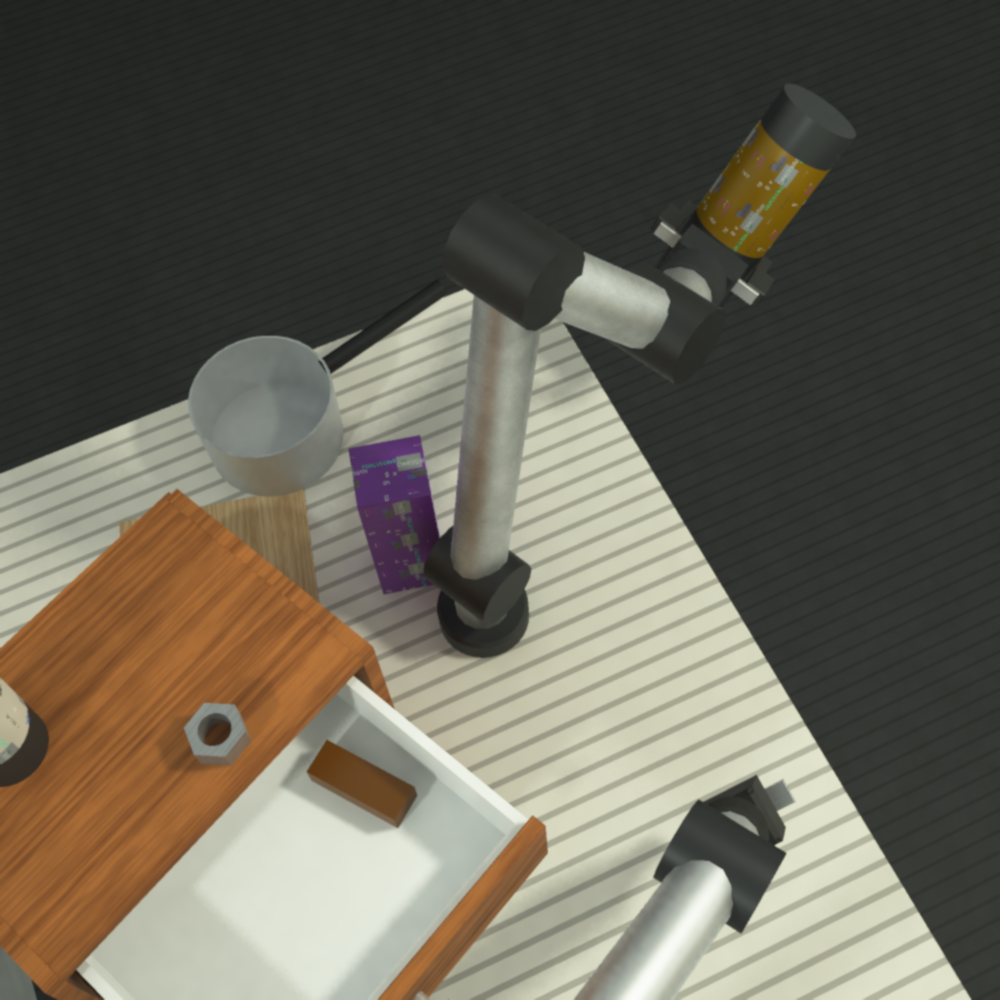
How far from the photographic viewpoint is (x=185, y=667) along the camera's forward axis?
1.00 m

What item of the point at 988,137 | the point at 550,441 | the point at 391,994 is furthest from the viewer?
the point at 988,137

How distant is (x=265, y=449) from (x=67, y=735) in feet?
2.32

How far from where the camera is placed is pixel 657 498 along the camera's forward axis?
159.1 cm

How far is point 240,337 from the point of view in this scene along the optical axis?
2.79 meters

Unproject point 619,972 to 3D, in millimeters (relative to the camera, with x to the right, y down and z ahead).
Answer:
(80, 317, 908)

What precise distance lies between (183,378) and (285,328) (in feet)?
0.76

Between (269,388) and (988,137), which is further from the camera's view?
(988,137)

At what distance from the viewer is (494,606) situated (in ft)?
4.59

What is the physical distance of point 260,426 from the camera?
1662mm

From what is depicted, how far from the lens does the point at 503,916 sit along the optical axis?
1.37m

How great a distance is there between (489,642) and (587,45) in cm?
208.0

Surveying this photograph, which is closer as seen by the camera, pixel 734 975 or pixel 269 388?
pixel 734 975

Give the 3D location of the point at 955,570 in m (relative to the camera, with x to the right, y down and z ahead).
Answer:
(0.827, 0.128, 2.455)

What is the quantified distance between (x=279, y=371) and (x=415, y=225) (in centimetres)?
131.8

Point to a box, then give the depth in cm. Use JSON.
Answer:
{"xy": [395, 510], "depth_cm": 138.6}

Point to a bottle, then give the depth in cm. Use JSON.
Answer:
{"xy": [772, 175], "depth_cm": 136.4}

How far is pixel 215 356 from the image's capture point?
5.266 ft

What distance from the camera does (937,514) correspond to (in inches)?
98.89
